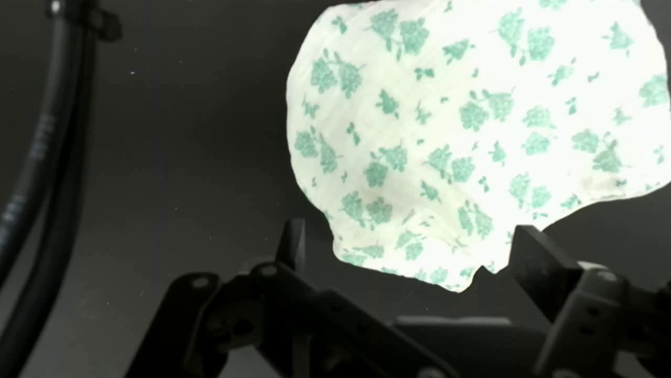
Relative to the camera, the point at (593,226) sits at a depth of 0.254 metres.
From the point at (291,186) to the point at (377,90) it is 0.088 metres.
Between the point at (377,90) and the point at (109,280), the more distant from the lens is the point at (109,280).
Between the point at (170,267) and the point at (294,18), the one closer to the camera is the point at (294,18).
The image puts the point at (291,186) at a depth of 0.243 metres.
The estimated depth of the point at (369,320) from the camera is 0.088 metres.
